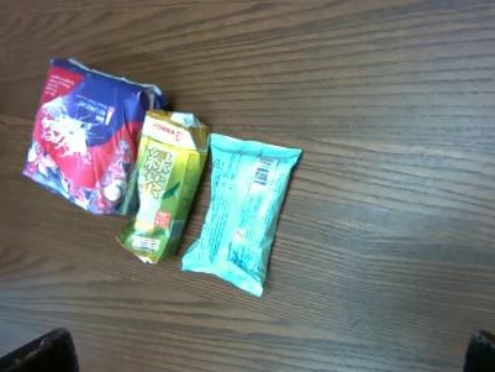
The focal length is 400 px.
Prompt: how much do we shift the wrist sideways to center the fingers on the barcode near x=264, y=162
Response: It comes to 0.4 cm left.

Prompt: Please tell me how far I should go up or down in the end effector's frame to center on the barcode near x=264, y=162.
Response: It's 4.0 cm down in the gripper's frame.

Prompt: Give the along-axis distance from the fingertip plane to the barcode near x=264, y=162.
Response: About 25.9 cm along the axis.

